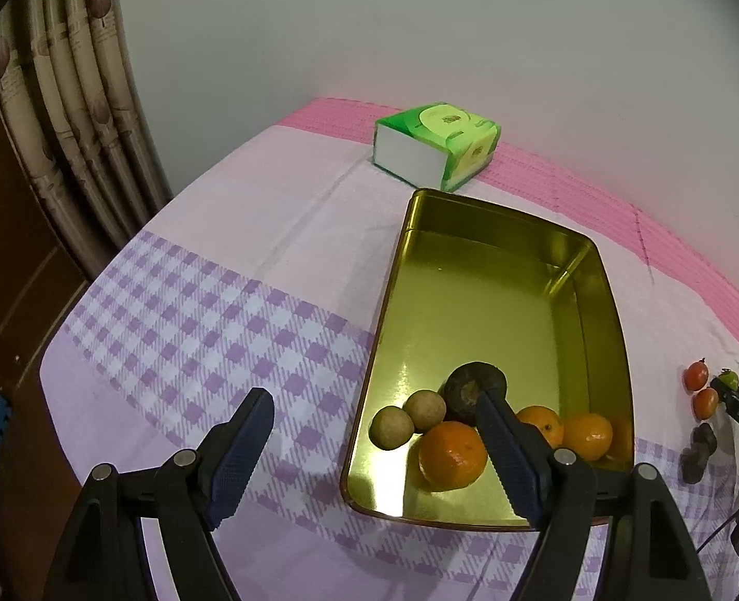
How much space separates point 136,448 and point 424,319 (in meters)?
0.233

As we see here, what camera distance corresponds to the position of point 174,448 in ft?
0.546

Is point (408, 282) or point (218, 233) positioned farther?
point (218, 233)

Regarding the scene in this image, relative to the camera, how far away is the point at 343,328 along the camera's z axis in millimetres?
226

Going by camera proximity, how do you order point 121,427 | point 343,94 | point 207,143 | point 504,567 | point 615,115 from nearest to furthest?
point 504,567, point 121,427, point 615,115, point 343,94, point 207,143

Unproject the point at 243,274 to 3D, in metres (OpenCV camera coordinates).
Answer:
(-0.104, -0.021, 0.249)

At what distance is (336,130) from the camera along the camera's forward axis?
40.8cm

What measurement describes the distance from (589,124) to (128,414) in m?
0.629

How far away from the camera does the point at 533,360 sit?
21.9 centimetres

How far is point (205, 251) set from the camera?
0.865 feet

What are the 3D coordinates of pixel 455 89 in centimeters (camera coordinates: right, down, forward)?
(13.0, -32.5, 40.1)

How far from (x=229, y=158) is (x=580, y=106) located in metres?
0.498

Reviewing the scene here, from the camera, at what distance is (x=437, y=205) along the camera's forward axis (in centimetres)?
25.9

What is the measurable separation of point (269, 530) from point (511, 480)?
0.150 m

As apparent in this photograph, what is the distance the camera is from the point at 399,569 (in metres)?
0.137

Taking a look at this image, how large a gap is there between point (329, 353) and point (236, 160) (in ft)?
0.958

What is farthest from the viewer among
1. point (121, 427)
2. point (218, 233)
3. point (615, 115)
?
point (615, 115)

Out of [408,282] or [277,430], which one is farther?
[408,282]

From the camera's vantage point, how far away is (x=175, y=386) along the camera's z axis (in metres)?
0.192

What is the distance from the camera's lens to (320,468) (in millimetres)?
172

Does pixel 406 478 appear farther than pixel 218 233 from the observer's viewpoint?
No

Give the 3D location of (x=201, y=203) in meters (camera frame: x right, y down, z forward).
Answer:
(-0.183, -0.106, 0.303)

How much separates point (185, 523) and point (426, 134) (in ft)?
1.097
